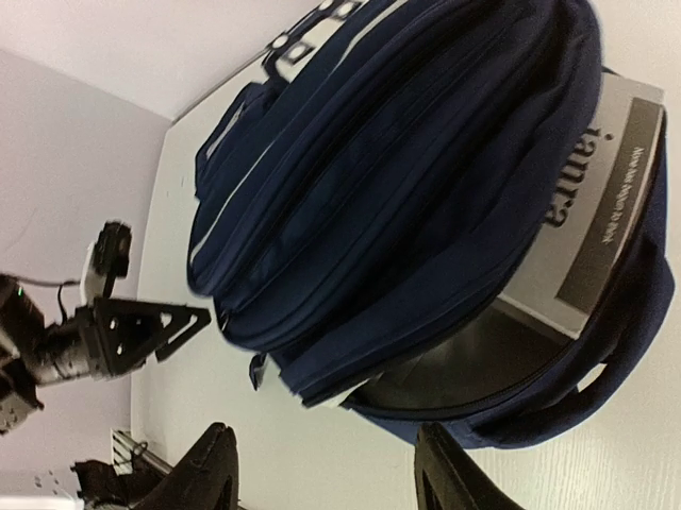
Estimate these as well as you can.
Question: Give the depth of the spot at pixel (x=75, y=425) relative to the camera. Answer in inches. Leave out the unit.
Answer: 21.8

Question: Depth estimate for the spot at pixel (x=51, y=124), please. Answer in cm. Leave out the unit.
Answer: 59.1

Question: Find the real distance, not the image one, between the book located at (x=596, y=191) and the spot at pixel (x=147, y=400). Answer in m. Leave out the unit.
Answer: 0.712

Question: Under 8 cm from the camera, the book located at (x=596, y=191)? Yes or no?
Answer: no

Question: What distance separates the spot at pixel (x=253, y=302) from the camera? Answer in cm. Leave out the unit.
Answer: 16.8

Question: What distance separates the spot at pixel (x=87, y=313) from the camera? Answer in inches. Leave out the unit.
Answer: 10.1

